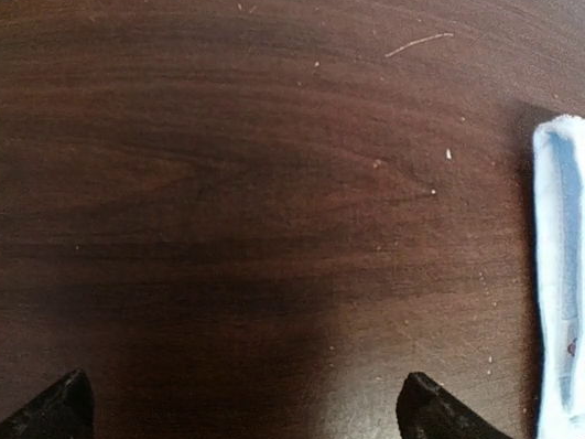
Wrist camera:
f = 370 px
Projected onto the approach axis, the distance from the fingertips to the towel near 559,140 comes to 0.089 m.
From the hand's current position, the towel near 559,140 is to the right.
In the camera picture, the jaws need to travel toward the towel near 559,140 by going up.
